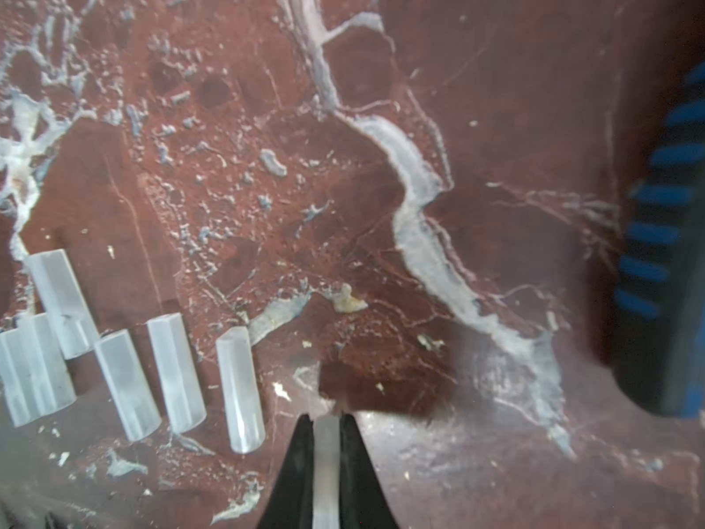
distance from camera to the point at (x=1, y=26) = 9.3 cm.
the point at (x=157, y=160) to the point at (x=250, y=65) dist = 4.5 cm.
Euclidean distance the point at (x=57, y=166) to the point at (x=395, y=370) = 14.4 cm.
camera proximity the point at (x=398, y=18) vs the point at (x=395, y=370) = The point at (x=398, y=18).
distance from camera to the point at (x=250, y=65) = 8.5 cm.
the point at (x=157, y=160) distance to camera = 9.6 cm.
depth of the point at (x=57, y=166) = 10.3 cm.
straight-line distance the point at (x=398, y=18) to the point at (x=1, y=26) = 14.1 cm.
